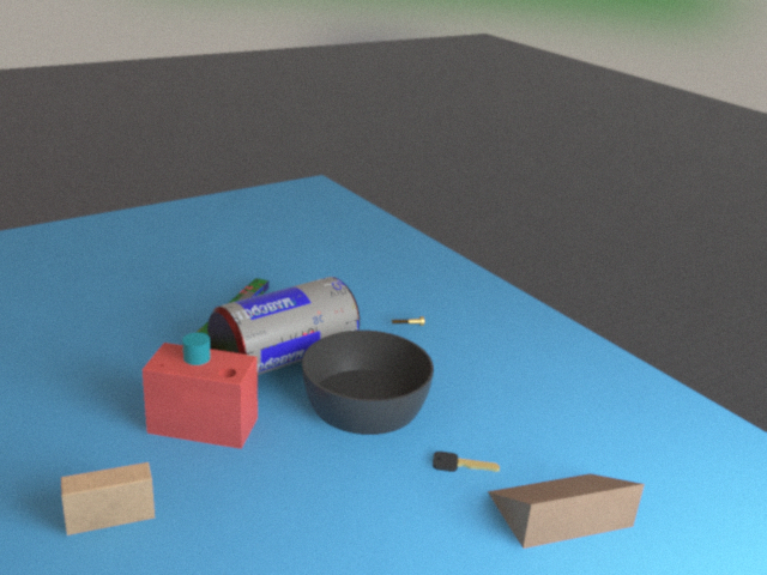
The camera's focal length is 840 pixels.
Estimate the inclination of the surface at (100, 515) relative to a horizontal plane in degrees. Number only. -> 90
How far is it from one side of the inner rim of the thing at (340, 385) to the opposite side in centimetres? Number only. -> 10.4
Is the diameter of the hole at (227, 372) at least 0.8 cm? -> yes
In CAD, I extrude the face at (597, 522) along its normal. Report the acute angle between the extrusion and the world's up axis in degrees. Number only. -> 90
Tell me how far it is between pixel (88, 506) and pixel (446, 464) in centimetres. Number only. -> 25.6
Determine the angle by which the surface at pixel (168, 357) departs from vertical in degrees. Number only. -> 90
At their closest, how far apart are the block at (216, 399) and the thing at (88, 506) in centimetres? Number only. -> 7.0
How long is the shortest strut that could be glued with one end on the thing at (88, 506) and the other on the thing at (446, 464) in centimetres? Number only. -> 20.5
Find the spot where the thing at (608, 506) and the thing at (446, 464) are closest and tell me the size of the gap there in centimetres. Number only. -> 1.8
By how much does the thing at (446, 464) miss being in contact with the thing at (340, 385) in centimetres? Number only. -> 3.7
